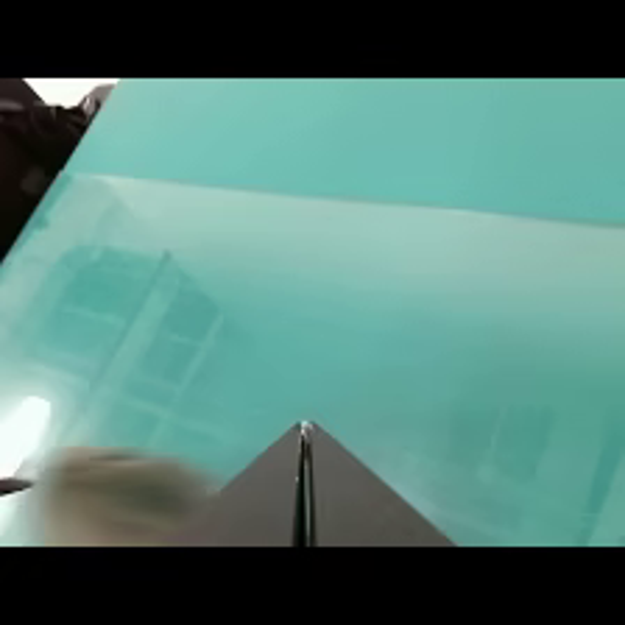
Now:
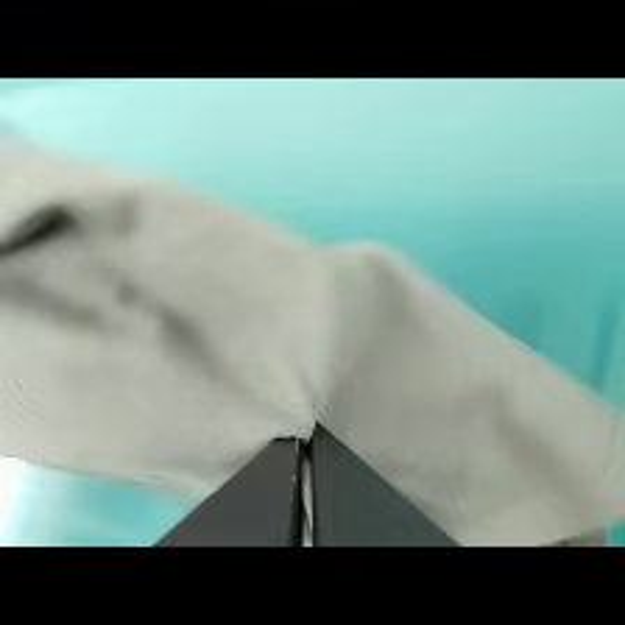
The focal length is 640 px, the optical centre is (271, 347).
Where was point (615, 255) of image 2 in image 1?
out of view
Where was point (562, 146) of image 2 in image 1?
out of view
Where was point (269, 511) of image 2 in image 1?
on the gripper
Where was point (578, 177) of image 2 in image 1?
out of view
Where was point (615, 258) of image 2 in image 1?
out of view
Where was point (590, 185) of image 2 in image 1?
out of view
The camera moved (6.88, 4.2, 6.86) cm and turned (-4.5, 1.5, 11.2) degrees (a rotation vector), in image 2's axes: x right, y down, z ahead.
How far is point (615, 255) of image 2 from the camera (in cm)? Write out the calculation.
Same point in image 1: out of view, so can't triangulate
Depth: about 43.4 cm
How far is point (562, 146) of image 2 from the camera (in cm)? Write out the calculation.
Same point in image 1: out of view, so can't triangulate
Depth: about 46.3 cm
